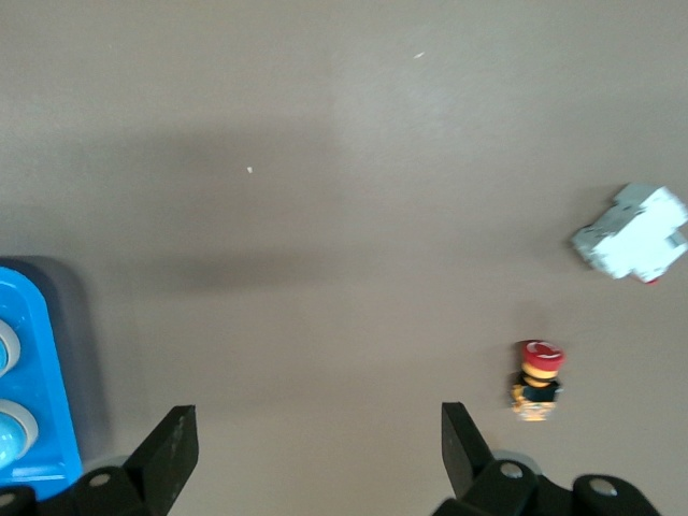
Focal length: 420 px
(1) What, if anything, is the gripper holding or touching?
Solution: The gripper does not appear to be holding anything, as the space between its two fingers is empty.
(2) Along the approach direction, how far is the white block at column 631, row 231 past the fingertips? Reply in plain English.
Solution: Looks like 20.0 centimeters.
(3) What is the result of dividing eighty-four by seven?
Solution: Eighty-four divided by seven is twelve.
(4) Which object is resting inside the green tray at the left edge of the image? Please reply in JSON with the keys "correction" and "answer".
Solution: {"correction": "The tray-like object at the left edge is blue, not green.", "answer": "Two round items with white rims and light blue centres are visible on it."}
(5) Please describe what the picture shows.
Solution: The picture shows a plain greyish-beige surface with a blue tray-like object at the left edge, a small figurine with a red top and a white and grey blocky object on the right, and two black gripper fingers at the bottom.
